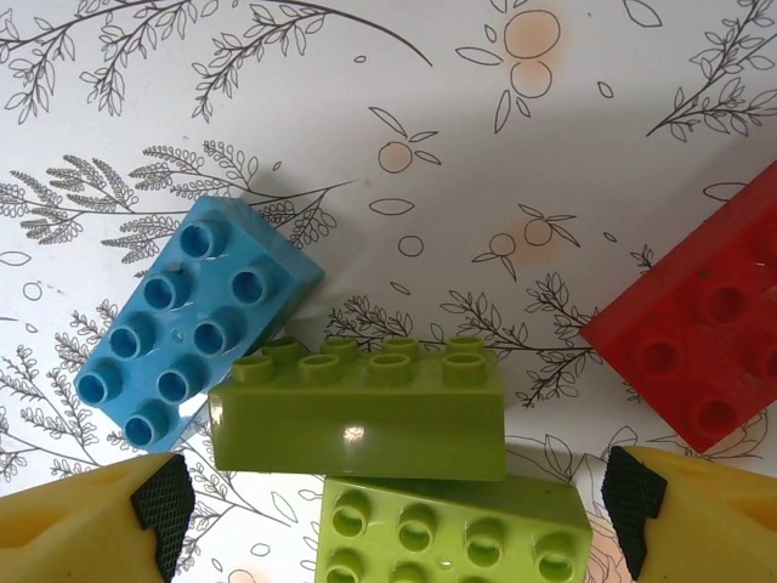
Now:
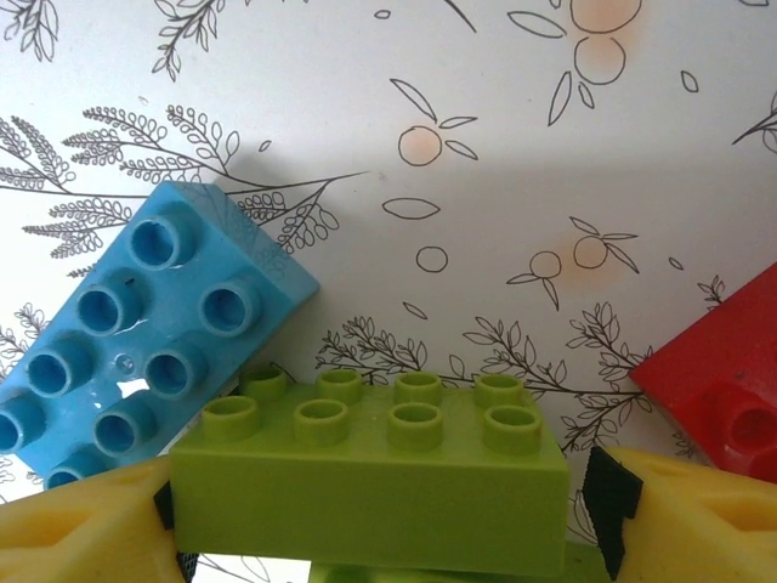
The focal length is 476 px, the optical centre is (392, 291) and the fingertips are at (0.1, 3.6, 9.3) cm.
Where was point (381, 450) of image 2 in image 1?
[364, 386]
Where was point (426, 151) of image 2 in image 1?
[400, 160]
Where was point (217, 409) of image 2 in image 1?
[243, 362]
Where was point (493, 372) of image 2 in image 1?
[466, 335]
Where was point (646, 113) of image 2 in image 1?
[573, 117]
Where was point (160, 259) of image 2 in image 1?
[200, 252]
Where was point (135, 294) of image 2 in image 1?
[183, 281]
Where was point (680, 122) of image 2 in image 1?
[601, 122]
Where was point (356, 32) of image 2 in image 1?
[341, 74]
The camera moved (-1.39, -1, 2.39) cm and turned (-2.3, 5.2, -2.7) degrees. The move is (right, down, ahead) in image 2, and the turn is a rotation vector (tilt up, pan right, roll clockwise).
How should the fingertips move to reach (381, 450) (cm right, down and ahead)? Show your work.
Match in image 1: (364, 386)
Lens distortion: small
With the camera's turn undone = (364, 386) rotated by (2.3, -5.2, 2.7) degrees = (317, 365)
Shift in y = 365 − 450 = -85 px
Pixels from centre = 365 − 291 = 74 px
Depth = (focal length × move down − pixels from centre × move ahead) / shift = (476 × (-1) − 74 × 2.39) / (-85) = (-476 − 176.86) / (-85) = -652.86 / (-85) = 7.7 cm
Right of the camera = (x − centre x) × depth / focal length = (381 − 392) × 7.7 / 476 = -0.2 cm
Down from the camera = (y − centre y) × depth / focal length = (450 − 291) × 7.7 / 476 = 2.6 cm
Offset = (right, down, depth) − fingertips = (-0.2, 2.6, 7.7) − (0.1, 3.6, 9.3) = (-0.3, -1.0, -1.6) cm
If I closed now, would that point be between the fingertips? maybe
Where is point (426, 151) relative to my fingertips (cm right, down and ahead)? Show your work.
Match in image 1: (400, 160)
Lens distortion: small
With the camera's turn undone = (400, 160) rotated by (2.3, -5.2, 2.7) degrees = (363, 138)
Shift in x = 363 − 426 = -63 px
Pixels from centre = 363 − 392 = -29 px
Depth = (focal length × move right − pixels from centre × move ahead) / shift = (476 × (-1.39) − (-29) × 2.39) / (-63) = (-661.64 − (-69.31)) / (-63) = -592.33 / (-63) = 9.4 cm
Right of the camera = (x − centre x) × depth / focal length = (426 − 392) × 9.4 / 476 = 0.7 cm
Down from the camera = (y − centre y) × depth / focal length = (151 − 291) × 9.4 / 476 = -2.8 cm
Offset = (right, down, depth) − fingertips = (0.7, -2.8, 9.4) − (0.1, 3.6, 9.3) = (0.6, -6.4, 0.1) cm
If I closed now, would that point be between the fingertips? no
